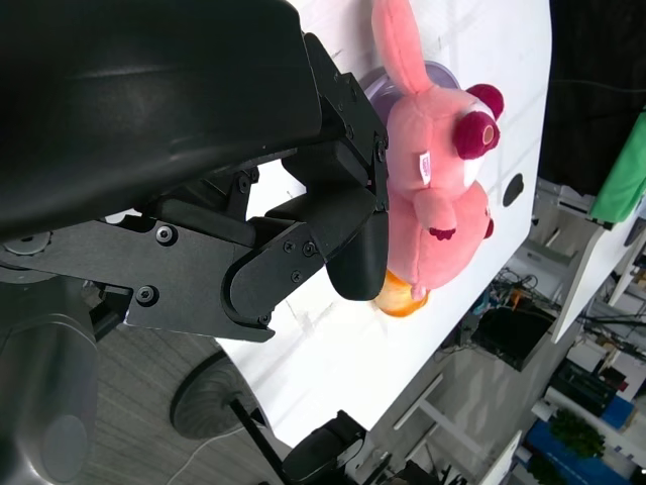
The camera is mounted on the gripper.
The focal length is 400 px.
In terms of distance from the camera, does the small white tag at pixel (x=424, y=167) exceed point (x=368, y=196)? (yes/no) yes
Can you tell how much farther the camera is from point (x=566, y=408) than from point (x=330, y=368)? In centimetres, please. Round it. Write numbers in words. four hundred sixty-three centimetres
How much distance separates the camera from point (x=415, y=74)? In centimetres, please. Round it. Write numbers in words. twenty-nine centimetres
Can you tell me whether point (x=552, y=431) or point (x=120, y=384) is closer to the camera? point (x=120, y=384)
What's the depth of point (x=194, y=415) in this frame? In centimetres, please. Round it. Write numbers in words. one hundred thirty-seven centimetres
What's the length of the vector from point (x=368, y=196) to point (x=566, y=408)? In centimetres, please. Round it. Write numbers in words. six hundred twenty-seven centimetres
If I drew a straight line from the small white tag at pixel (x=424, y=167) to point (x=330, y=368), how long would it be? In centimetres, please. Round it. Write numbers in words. thirty-two centimetres
